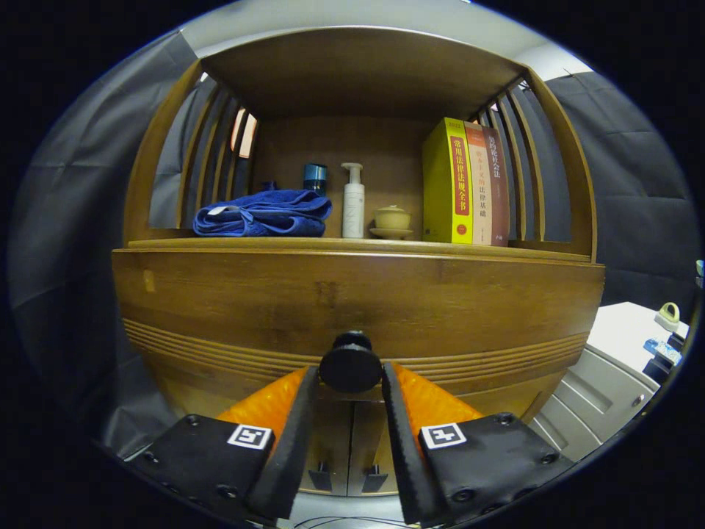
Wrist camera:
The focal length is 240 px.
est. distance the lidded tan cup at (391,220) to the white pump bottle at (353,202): 10.6 cm
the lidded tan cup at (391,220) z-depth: 48.3 cm
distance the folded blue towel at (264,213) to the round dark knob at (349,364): 23.5 cm
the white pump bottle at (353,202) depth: 52.6 cm
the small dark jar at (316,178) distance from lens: 50.4 cm
